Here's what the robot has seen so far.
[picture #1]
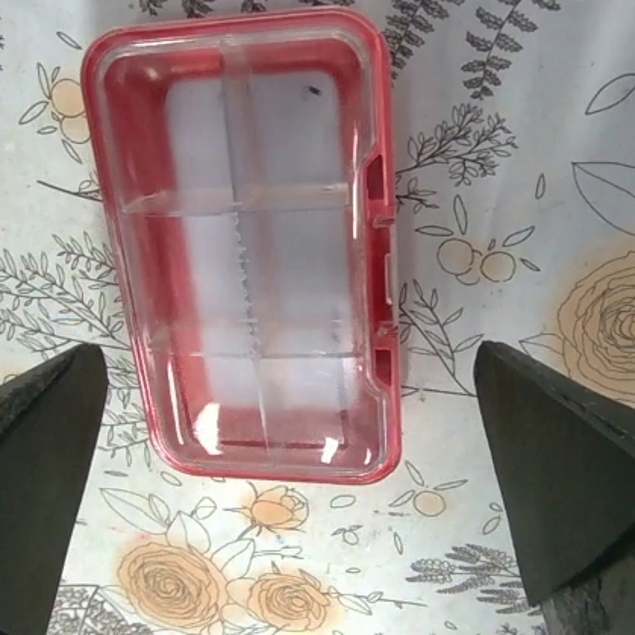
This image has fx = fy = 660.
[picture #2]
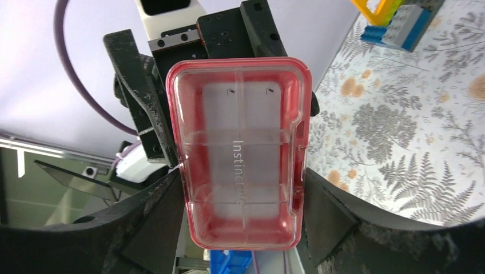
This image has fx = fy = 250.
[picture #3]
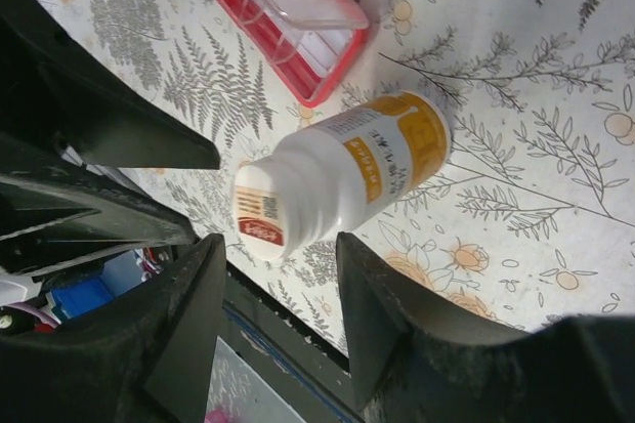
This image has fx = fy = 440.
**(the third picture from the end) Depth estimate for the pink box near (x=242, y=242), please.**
It's roughly 16.6 cm from the lens.

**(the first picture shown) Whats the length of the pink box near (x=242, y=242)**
Roughly 11.9 cm at its longest.

